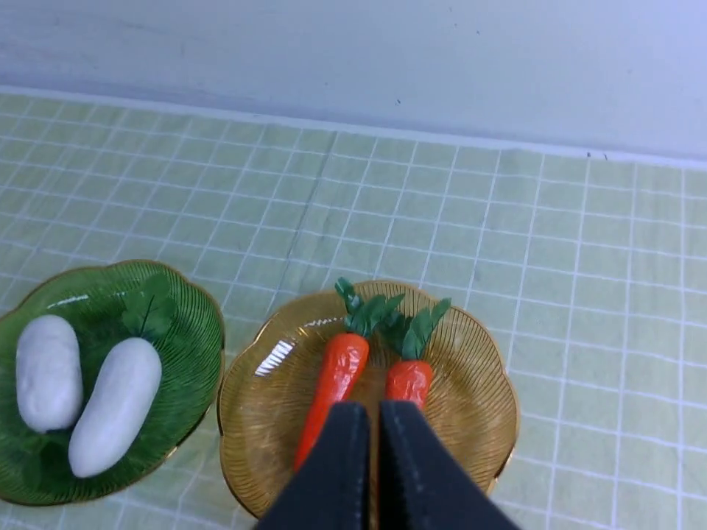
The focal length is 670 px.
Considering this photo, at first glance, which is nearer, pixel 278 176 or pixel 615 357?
pixel 615 357

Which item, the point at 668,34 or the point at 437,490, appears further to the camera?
the point at 668,34

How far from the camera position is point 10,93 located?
2.995 feet

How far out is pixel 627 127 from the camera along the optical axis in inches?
27.59

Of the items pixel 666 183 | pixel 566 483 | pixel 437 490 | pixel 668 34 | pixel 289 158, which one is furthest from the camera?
pixel 289 158

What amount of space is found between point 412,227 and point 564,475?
11.28 inches

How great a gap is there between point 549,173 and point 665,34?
0.562 ft

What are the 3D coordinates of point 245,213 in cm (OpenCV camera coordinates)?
(-11.9, -5.6, 73.6)

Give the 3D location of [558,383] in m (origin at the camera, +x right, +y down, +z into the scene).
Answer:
(0.177, 0.103, 0.578)

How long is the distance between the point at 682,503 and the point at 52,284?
588 millimetres

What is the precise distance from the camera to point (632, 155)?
0.72 meters

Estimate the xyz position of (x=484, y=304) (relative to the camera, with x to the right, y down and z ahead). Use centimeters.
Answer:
(12.4, 3.7, 63.4)

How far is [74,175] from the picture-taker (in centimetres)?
80.4

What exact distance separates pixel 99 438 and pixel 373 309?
25.1 centimetres

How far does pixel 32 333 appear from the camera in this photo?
612mm

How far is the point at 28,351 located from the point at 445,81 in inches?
19.27

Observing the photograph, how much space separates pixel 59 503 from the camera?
0.52 m

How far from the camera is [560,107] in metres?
0.70

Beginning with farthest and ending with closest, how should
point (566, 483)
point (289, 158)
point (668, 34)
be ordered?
point (289, 158)
point (668, 34)
point (566, 483)

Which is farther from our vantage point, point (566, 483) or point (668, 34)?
point (668, 34)

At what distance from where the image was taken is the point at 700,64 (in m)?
0.62

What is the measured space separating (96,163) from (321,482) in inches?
31.57

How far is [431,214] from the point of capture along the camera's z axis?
70.5cm
